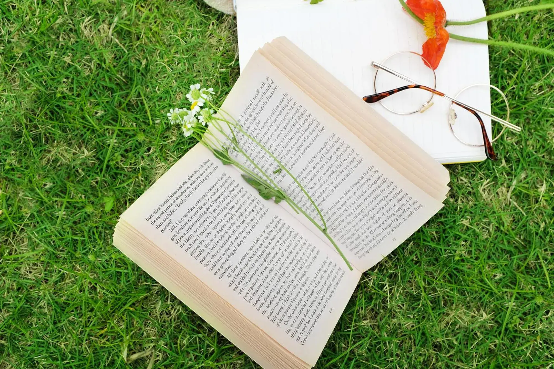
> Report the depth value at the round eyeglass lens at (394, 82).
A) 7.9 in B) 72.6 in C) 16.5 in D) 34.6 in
C
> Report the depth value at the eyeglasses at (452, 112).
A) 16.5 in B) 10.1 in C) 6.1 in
A
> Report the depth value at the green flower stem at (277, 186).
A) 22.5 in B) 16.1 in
B
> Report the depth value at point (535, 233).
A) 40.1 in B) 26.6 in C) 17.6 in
C
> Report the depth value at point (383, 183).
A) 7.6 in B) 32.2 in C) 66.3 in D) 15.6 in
D
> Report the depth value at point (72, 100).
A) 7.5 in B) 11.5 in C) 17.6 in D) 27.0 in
C
